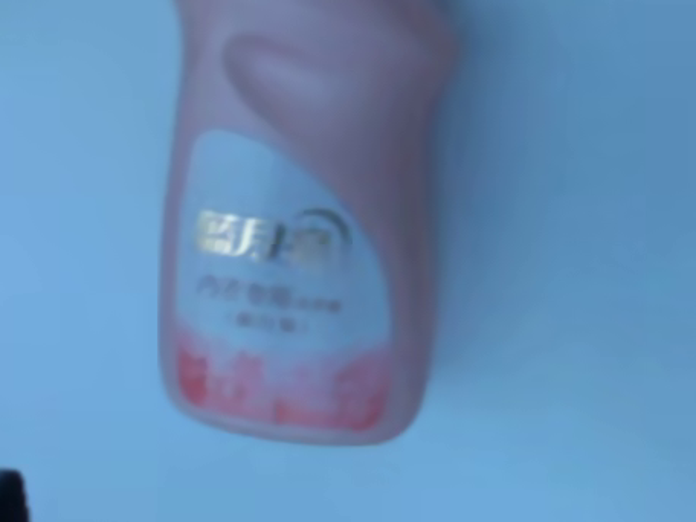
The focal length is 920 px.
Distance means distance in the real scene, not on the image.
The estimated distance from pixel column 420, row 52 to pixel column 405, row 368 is 6.1 cm.
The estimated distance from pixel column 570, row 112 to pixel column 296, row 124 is 6.0 cm.
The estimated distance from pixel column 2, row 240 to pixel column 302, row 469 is 8.8 cm.
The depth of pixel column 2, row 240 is 21.2 cm.
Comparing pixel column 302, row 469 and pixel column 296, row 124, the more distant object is pixel column 302, row 469.
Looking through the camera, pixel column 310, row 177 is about 16.8 cm away.
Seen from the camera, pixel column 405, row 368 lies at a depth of 18.4 cm.
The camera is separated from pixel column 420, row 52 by 16.8 cm.
